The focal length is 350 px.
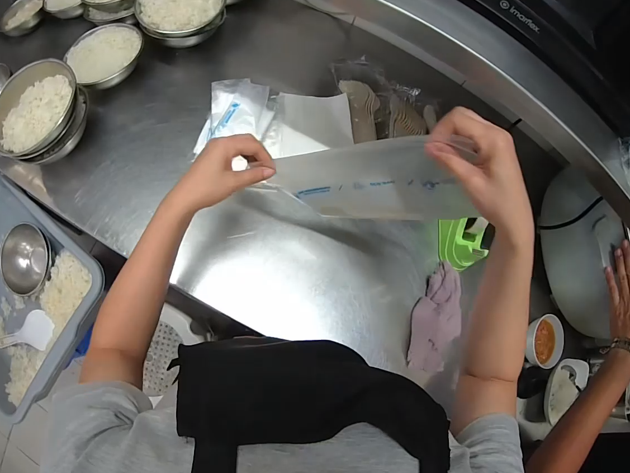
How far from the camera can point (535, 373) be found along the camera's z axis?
54.1 centimetres

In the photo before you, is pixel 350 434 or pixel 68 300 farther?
pixel 68 300

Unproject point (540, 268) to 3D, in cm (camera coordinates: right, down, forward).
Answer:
(48.9, 6.2, 62.6)

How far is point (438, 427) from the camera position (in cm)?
24.8

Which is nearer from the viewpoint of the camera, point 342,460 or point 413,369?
point 342,460

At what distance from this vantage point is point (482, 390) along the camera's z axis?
12.54 inches

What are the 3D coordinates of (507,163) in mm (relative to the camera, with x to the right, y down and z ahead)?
(156, -60, 243)

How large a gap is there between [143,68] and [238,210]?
1.194 ft

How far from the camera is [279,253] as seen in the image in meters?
0.532

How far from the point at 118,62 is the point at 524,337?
73.0 centimetres

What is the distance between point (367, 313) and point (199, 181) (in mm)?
330

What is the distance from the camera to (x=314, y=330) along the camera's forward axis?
509 mm

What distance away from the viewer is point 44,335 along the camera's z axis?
53.4 cm

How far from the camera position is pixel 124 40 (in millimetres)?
501

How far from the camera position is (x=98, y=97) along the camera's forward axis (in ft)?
1.717

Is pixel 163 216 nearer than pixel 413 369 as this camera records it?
Yes

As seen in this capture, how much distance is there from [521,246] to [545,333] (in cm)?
44.0

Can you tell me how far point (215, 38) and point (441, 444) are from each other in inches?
33.56

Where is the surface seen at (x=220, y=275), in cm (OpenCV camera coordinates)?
(-14.4, 5.9, 51.1)

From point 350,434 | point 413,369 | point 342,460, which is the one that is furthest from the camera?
point 413,369

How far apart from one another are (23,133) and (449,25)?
593 mm

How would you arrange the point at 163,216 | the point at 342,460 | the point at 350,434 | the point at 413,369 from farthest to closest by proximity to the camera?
the point at 413,369
the point at 163,216
the point at 350,434
the point at 342,460

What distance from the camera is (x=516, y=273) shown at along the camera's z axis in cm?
27.9
